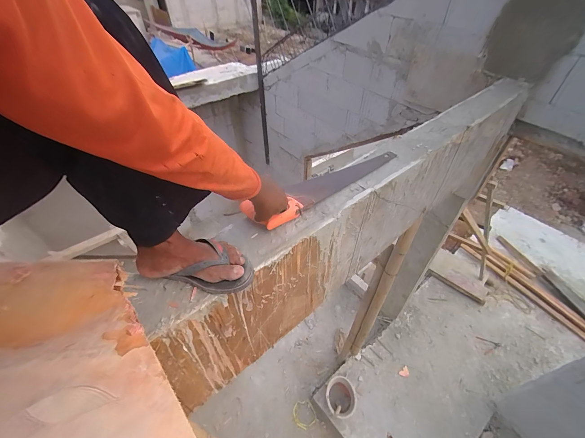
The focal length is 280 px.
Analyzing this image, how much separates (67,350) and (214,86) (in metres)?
2.454

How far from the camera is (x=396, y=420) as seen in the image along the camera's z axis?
7.340ft

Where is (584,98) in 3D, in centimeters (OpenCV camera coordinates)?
(119.1, -49.3, 113.1)

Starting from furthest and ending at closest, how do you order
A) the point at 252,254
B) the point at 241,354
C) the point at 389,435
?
the point at 389,435
the point at 241,354
the point at 252,254

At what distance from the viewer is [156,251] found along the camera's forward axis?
1.673 ft

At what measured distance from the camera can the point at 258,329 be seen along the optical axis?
72.7cm

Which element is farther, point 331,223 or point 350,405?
point 350,405

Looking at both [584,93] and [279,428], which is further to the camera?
[279,428]

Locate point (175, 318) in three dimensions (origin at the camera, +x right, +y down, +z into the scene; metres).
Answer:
(-0.212, 0.180, 0.502)

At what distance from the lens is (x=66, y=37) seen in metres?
0.197

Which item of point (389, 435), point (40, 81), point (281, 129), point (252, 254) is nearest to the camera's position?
point (40, 81)

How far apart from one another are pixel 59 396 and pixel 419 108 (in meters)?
1.914

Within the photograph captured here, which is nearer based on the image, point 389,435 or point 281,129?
point 389,435

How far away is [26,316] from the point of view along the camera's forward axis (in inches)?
16.09

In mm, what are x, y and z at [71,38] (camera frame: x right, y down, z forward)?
(-160, -130, 201)

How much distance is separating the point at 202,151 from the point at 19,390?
0.377 meters

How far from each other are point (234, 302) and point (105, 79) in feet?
1.511

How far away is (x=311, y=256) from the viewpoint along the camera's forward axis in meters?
0.692

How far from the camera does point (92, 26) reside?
8.48 inches

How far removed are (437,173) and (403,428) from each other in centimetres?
220.1

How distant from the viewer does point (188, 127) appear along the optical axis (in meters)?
0.344

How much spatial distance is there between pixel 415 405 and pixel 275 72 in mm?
3063

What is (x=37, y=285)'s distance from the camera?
1.433 feet
